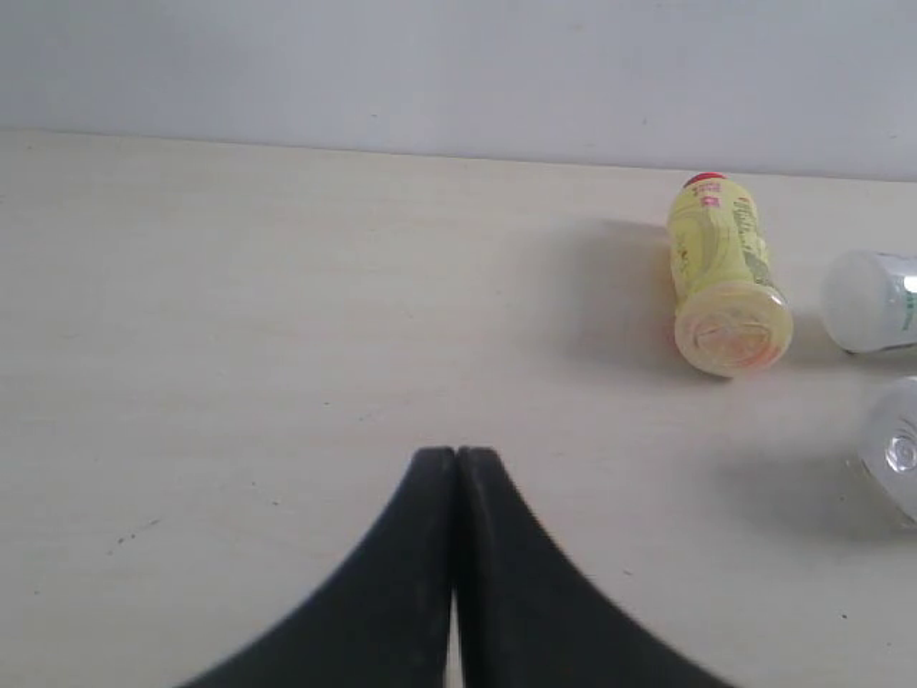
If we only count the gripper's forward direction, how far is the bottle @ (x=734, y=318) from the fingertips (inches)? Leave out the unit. 10.0
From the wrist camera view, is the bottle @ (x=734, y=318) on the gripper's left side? No
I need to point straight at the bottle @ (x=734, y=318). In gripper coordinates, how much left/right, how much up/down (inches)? 5.8 to the right; 2.6 down
